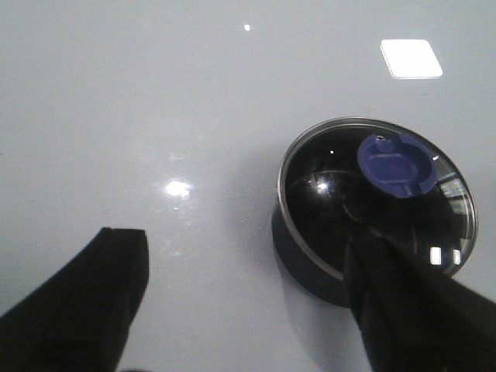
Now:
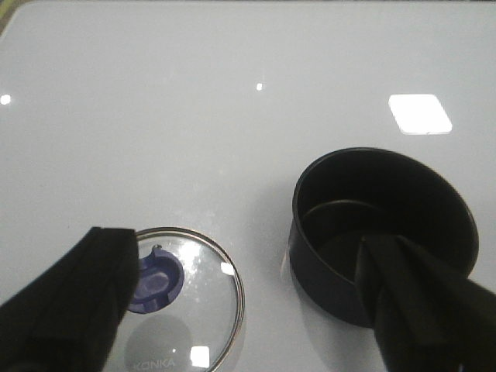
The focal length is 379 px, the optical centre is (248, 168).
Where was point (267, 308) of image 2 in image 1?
[248, 288]
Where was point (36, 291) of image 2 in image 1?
on the gripper
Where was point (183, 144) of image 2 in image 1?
[159, 105]
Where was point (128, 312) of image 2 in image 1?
hidden
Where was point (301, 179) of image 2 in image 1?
[286, 157]
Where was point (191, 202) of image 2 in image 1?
[168, 173]
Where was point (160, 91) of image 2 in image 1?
[134, 41]
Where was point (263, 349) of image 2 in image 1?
[243, 330]
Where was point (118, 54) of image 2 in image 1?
out of view
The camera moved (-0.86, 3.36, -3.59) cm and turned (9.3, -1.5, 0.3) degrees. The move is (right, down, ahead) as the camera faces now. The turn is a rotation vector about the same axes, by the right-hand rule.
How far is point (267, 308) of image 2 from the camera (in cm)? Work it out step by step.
In image 1: (248, 288)
Lens distortion: small
Corrected for the turn = (248, 288) rotated by (-9.3, 1.5, -0.3) degrees = (259, 360)
Shift in y = 360 - 308 = 52 px
Pixels from centre = 360 - 168 = 192 px
Depth = (focal length * move down - pixels from centre * move ahead) / shift = (379 * 3.36 - 192 * (-3.59)) / 52 = (1273.44 - (-689.28)) / 52 = 1962.72 / 52 = 37.7 cm
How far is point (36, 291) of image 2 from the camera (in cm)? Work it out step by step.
In image 1: it moves with the camera, so can't triangulate
Depth ~ 8.1 cm
